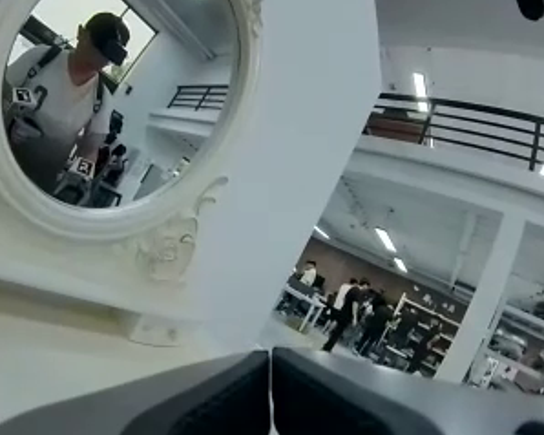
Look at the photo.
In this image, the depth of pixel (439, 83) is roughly 419.0 cm.
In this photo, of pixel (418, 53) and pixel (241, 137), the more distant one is pixel (418, 53).
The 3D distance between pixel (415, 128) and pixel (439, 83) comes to 215.9 cm.
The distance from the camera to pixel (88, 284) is 43.0 cm.
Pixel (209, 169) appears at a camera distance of 64.8 cm.
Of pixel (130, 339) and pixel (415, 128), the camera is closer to pixel (130, 339).
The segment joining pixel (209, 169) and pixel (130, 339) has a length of 41.8 cm.
